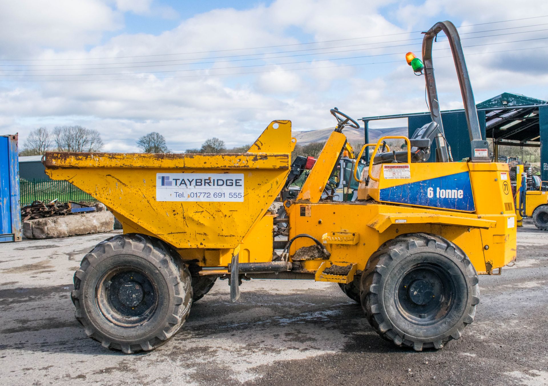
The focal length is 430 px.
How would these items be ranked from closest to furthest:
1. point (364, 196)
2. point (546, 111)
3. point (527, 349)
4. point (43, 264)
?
point (527, 349), point (364, 196), point (43, 264), point (546, 111)

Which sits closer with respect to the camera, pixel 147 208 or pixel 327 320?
pixel 147 208

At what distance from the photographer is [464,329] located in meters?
4.52

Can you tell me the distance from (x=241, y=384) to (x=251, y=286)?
3258 mm

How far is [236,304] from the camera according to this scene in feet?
18.5

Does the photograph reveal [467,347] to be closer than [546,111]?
Yes

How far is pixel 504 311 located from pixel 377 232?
2.25 meters

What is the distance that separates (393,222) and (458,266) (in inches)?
27.7

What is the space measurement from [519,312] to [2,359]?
18.4 ft

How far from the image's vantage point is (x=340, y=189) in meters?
11.0

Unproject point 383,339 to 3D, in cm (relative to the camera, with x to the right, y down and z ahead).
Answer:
(103, 137, 400)

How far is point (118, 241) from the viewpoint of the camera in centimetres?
406

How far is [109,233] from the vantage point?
507 inches

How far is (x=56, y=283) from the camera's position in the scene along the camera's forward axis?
688 cm

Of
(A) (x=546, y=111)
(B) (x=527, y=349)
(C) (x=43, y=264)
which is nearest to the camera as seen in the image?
(B) (x=527, y=349)

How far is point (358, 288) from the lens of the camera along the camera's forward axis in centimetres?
525

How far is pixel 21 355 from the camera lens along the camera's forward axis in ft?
13.1

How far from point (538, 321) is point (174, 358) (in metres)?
4.00

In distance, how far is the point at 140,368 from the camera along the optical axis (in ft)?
12.2

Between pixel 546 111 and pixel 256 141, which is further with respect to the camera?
pixel 546 111

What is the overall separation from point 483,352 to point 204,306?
3251 mm

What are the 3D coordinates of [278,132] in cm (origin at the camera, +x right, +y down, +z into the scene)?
(4, -62, 433)

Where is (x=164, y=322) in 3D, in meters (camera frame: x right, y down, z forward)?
(-1.02, 1.21, 3.98)
